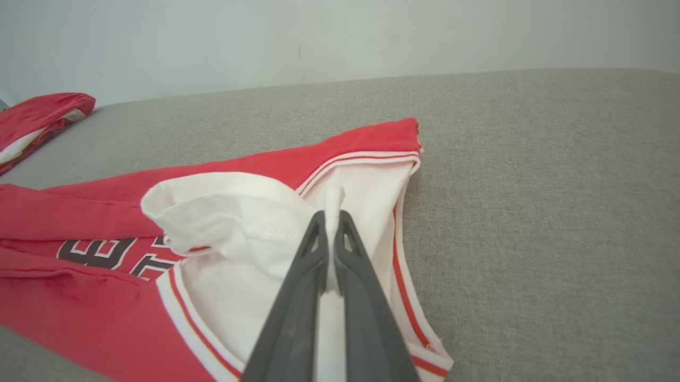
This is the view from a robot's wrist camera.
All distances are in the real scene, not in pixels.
(1) The point at <587, 153> and the point at <69, 310>: distance?
Solution: 374 millimetres.
(2) Can you tell if the point at <460, 158> is more than 450 millimetres away from the camera?
Solution: No.
(3) Can you tell how far the point at <146, 114> is from the camera?
Solution: 372 millimetres.
(4) For my depth test, please say which of the point at <69, 310> and the point at <520, 326> is the farther object.
Solution: The point at <69, 310>.
(5) how far is it the point at <460, 158> to the point at <593, 180>
Solution: 84 millimetres.
(6) Report the depth value at the point at <593, 180>.
Solution: 165 millimetres.
(7) Farther one, the point at <349, 111> or the point at <587, 153>?
Solution: The point at <349, 111>.
